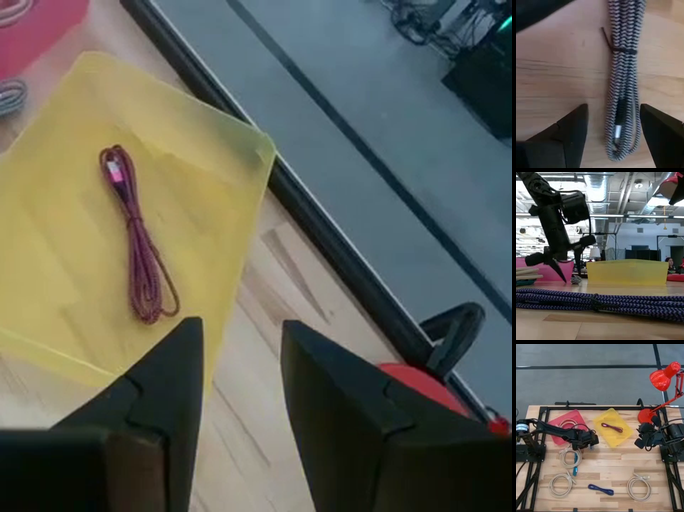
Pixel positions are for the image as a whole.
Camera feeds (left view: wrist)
**Left/right offset of the yellow tray at column 100, row 226 with respect to the end effector? In mm, please. Answer in JSON. Count right as positive.**
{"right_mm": -95}

**With 430 mm more along my pointing direction, would I still be short of the yellow tray at column 100, row 226? Answer in JSON.**
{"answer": false}

